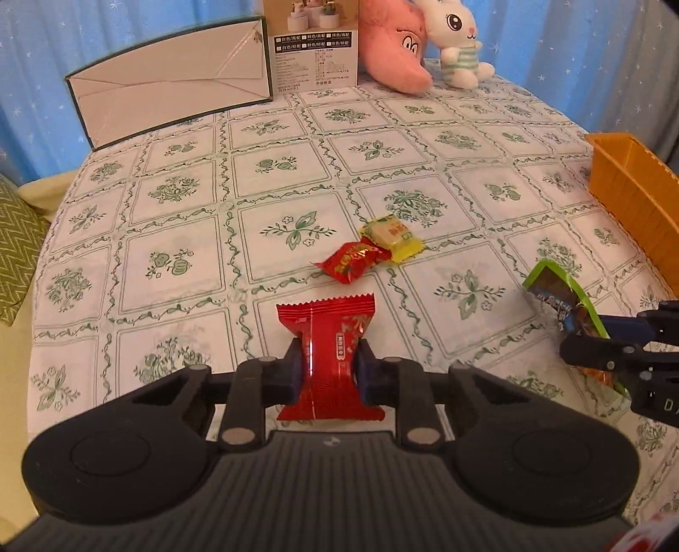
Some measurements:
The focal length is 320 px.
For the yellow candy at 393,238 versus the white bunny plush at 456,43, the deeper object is the white bunny plush.
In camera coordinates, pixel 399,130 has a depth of 332 millimetres.
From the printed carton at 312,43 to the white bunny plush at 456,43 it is 231 millimetres.
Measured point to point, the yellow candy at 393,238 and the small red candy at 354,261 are 39 millimetres apart.
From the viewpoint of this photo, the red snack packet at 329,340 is 140 millimetres away.
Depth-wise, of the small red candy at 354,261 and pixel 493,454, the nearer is pixel 493,454.
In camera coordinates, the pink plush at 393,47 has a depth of 379 millimetres.
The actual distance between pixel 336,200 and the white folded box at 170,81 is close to 285 millimetres.
